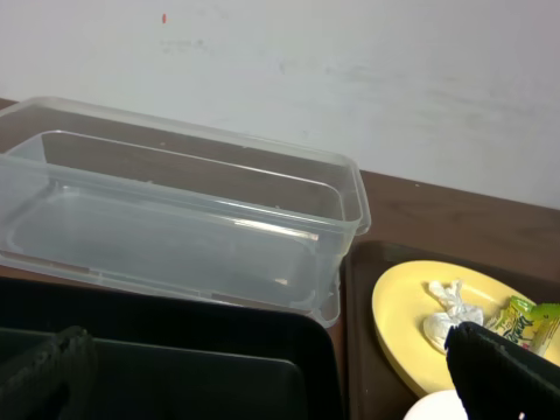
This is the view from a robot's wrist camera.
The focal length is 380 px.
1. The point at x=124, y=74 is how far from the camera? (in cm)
55.6cm.
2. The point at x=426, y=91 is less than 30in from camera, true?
Yes.
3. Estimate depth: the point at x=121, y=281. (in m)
0.312m.
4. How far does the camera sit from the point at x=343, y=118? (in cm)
57.5cm.
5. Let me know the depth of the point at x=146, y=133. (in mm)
378mm.
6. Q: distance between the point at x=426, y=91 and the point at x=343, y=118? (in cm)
12.2cm.
